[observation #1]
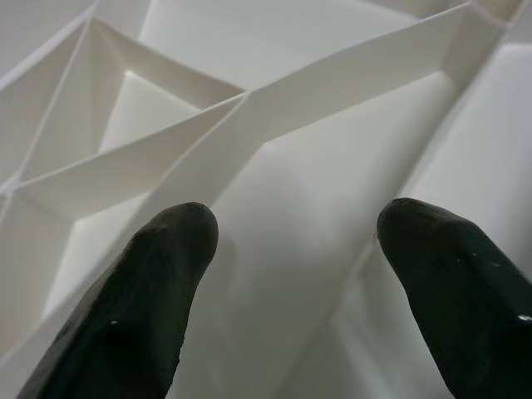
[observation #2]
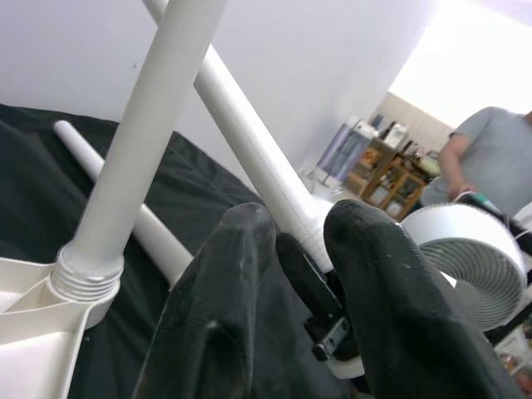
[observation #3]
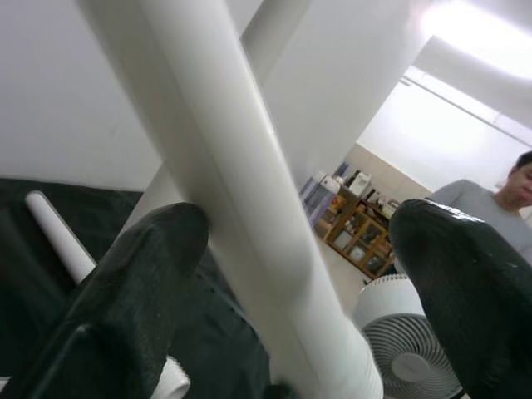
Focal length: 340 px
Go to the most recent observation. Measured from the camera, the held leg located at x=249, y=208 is 0.09 m away.
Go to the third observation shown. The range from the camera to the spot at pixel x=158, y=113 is 0.08 m.
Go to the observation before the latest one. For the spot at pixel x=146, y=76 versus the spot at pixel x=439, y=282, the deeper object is the spot at pixel x=146, y=76.
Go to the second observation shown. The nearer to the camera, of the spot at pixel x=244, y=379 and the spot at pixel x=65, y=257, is the spot at pixel x=244, y=379.
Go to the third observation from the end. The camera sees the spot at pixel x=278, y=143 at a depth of 0.17 m.
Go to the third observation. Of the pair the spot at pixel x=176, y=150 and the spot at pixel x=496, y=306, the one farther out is the spot at pixel x=176, y=150.
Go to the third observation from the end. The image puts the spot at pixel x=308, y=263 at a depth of 0.14 m.
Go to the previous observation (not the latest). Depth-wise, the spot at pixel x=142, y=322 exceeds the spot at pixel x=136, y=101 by 0.08 m.
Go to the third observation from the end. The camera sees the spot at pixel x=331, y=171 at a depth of 0.16 m.
